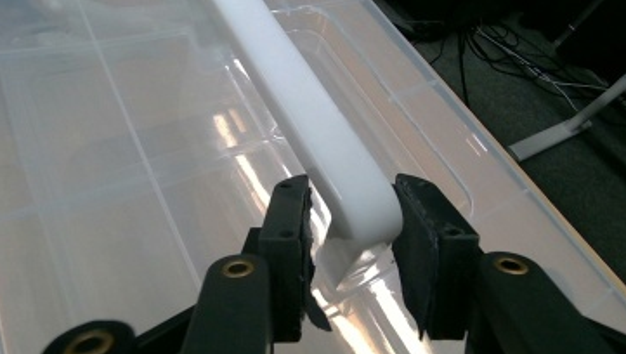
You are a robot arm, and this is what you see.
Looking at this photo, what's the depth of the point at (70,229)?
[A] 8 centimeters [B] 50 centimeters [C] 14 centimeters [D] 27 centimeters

D

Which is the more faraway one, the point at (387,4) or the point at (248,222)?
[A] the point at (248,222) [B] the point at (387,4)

B

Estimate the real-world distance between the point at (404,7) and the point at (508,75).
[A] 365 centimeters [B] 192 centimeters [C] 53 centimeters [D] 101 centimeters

C

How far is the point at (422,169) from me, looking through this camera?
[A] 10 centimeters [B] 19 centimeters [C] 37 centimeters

C

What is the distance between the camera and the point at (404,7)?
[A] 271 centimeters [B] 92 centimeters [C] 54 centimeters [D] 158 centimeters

D

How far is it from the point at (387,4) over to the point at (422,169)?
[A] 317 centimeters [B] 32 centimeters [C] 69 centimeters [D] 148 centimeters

D

